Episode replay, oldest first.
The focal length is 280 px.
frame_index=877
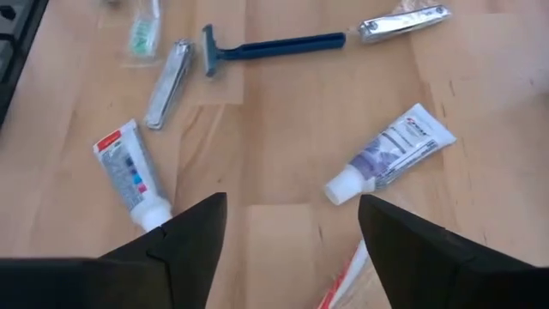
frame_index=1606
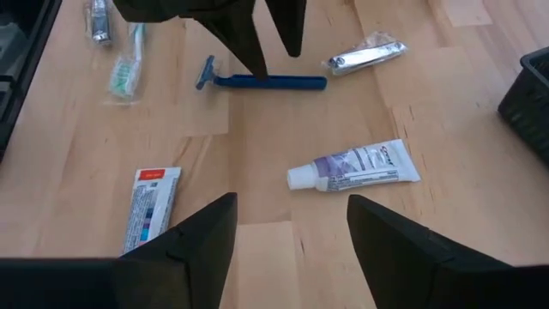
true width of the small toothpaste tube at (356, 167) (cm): 2.8
